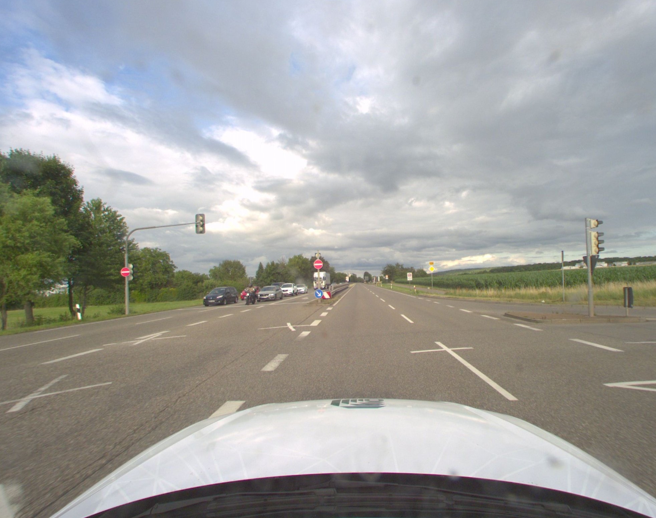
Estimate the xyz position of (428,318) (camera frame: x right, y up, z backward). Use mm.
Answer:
(4218, -2442, -12966)

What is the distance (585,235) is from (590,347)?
667 cm

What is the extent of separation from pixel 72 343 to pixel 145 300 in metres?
78.1

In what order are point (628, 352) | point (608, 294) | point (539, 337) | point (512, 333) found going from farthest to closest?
point (608, 294) → point (512, 333) → point (539, 337) → point (628, 352)

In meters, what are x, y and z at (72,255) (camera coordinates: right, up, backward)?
(-19.10, 0.14, -26.21)

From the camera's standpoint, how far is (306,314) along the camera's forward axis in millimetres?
15532

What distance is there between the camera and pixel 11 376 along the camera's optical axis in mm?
6409

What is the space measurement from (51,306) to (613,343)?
331 feet

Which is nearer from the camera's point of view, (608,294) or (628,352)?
(628,352)

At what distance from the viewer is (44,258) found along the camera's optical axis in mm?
19967

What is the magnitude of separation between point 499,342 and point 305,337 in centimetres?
513

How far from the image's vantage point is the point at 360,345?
7.74m

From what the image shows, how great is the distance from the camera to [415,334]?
9.10 metres

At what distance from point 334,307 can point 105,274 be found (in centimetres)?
1764

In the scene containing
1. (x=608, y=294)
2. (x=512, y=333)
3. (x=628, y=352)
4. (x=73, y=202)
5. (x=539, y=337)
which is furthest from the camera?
(x=73, y=202)

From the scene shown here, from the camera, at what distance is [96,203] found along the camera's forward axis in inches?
1052

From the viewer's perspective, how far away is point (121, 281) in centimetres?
2691

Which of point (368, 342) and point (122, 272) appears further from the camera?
point (122, 272)

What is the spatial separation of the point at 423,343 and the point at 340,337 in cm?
232

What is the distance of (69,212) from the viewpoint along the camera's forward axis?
2666 cm

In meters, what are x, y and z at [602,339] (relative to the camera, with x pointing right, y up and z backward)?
(7.14, -2.05, -7.71)

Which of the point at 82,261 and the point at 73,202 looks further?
the point at 73,202

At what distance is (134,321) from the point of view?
17.8 meters
